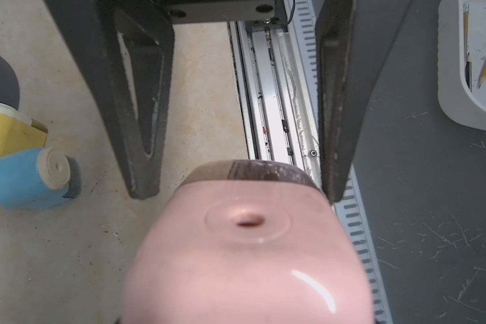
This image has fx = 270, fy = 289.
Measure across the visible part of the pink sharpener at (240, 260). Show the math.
Actual size ~ 4.9 cm
Opposite edges: (134, 260), (359, 260)
Apparent size = 359 - 134 = 225 px
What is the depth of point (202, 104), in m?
0.37
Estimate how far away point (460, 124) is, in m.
0.38
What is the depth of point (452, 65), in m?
0.36
